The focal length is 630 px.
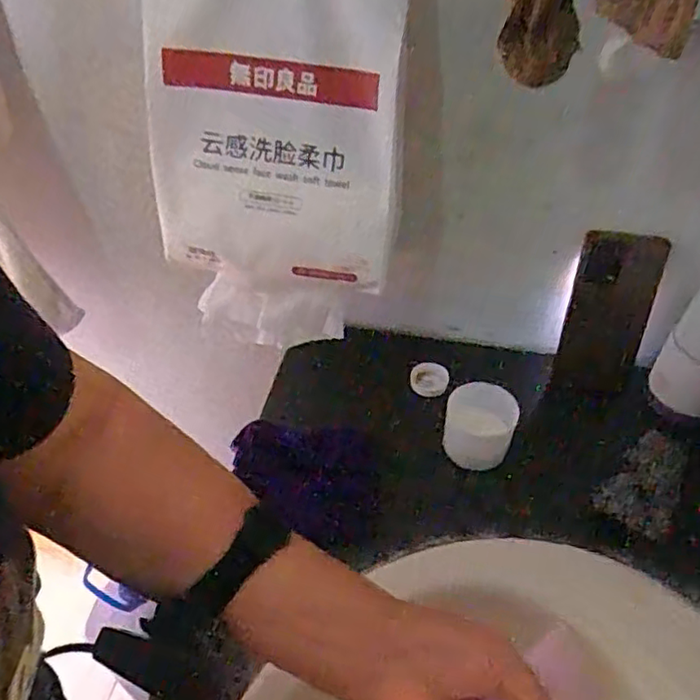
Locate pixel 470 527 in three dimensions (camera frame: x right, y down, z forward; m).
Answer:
(0.114, 0.167, 0.582)

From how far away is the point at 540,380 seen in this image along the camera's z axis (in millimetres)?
703

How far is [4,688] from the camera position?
8.20 inches

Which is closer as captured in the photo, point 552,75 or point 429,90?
point 552,75

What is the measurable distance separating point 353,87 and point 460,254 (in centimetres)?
24.0

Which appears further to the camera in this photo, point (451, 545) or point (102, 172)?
point (102, 172)

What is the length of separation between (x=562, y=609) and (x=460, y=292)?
34.7 cm

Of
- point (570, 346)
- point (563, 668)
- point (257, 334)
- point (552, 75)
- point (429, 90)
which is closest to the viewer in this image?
point (552, 75)

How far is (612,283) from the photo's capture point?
0.635 m

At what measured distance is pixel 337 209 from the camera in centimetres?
53.3

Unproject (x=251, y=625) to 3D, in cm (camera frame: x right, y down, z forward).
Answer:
(-5.2, 14.7, 33.0)

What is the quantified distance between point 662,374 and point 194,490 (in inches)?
20.21

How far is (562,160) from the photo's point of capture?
53.2cm

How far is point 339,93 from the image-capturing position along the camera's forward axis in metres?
0.493

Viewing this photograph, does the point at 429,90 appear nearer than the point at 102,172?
Yes

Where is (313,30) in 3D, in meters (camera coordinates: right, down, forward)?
(-0.027, -0.238, 0.493)

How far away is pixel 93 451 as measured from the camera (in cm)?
32.8

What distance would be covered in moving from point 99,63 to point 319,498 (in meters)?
0.427

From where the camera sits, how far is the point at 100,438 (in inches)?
13.05

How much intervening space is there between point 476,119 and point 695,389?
1.158ft

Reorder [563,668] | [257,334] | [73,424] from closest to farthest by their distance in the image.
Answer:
[73,424] < [563,668] < [257,334]

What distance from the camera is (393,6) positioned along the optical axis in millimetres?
432

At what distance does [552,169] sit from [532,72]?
0.123m
